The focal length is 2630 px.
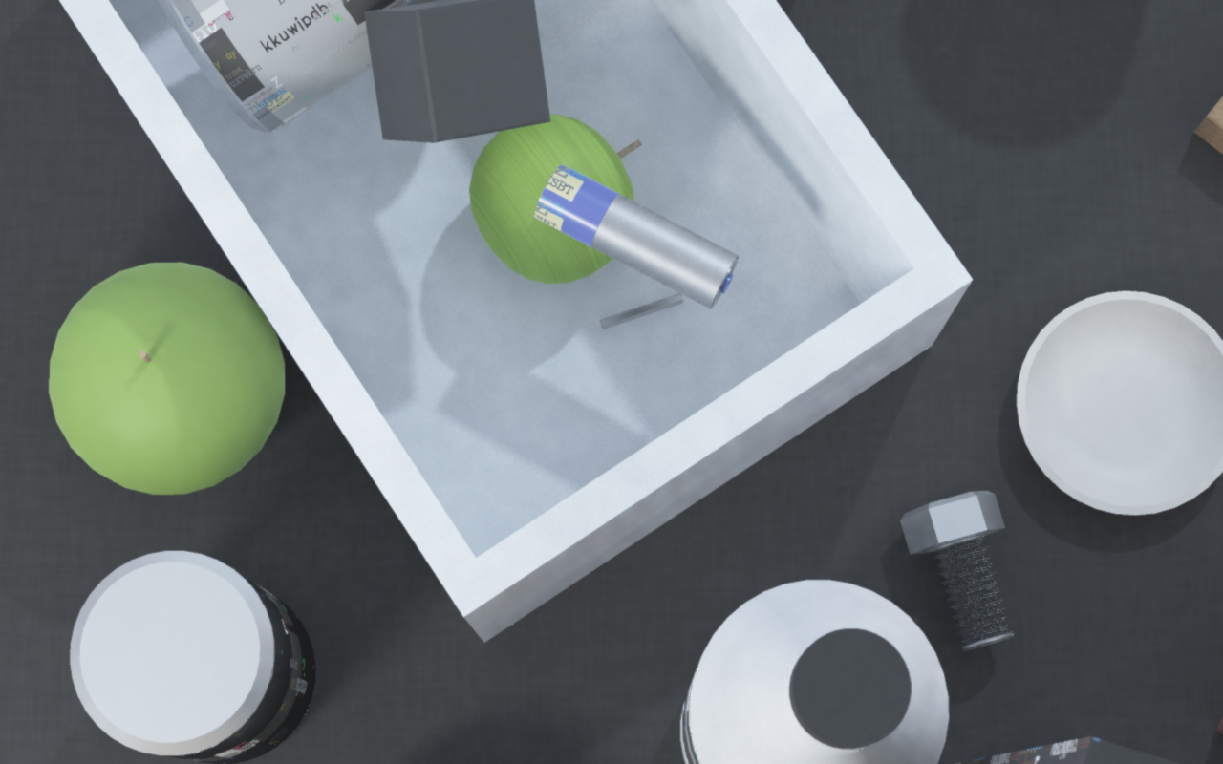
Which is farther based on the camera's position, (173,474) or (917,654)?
(173,474)

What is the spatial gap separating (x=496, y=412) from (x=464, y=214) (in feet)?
0.25

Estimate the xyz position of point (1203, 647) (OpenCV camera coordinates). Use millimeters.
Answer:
(217, 97, 963)

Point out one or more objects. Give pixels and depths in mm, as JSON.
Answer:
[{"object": "bolt", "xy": [961, 559], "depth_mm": 948}, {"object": "battery", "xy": [636, 236], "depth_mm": 903}]

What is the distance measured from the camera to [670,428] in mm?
975

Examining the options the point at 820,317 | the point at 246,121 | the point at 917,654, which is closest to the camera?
the point at 917,654

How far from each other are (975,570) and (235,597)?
0.888ft

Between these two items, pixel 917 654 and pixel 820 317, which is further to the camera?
pixel 820 317

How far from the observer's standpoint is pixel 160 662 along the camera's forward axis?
2.767 feet

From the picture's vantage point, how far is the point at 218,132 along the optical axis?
3.267 ft

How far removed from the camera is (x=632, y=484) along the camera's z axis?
854mm

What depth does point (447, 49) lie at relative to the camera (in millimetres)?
866

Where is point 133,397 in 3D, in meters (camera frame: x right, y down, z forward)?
(-0.165, 0.005, 0.905)

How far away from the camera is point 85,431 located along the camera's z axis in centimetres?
91.5

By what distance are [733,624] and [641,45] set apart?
30.2cm

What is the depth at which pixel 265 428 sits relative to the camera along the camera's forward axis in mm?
934

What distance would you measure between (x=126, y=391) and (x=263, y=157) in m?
0.13

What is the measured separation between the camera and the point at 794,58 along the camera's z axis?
87.8 cm
